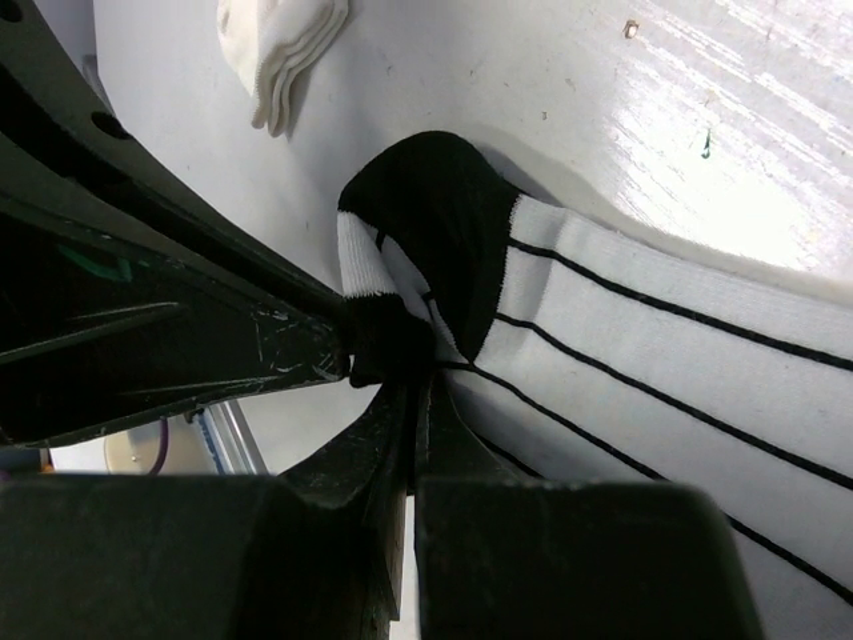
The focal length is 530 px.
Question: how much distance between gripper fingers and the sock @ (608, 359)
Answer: 6.1 centimeters.

